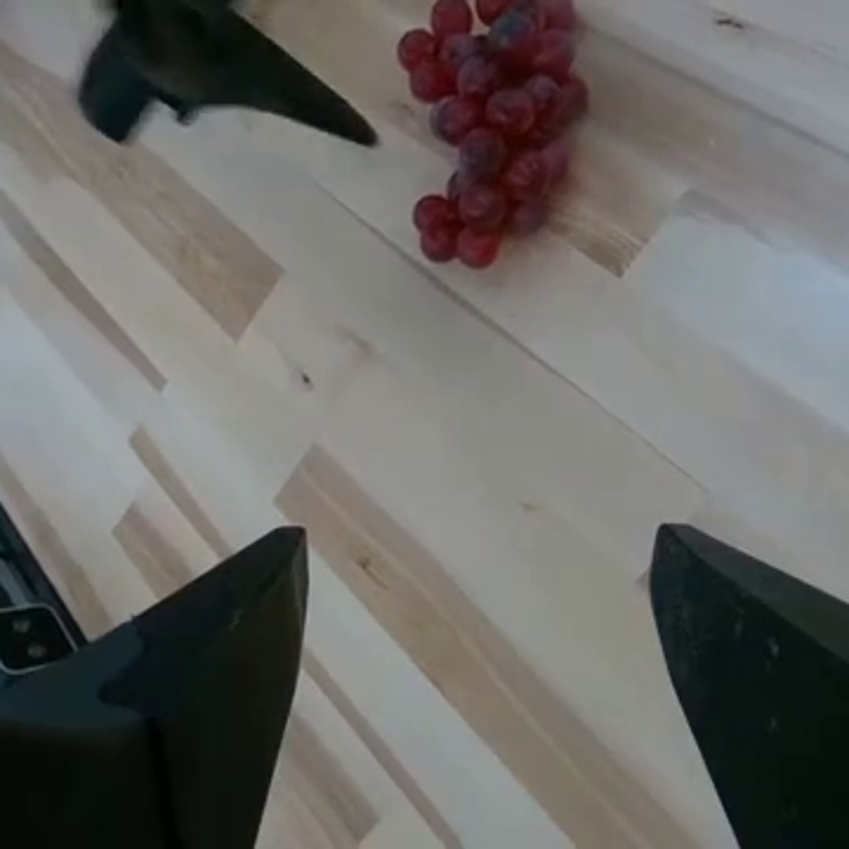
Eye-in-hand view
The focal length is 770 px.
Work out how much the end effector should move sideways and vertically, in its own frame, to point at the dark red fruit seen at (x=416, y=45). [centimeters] 1.1 cm to the left and 9.5 cm up
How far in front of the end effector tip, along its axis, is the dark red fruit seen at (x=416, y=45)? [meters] 0.268 m
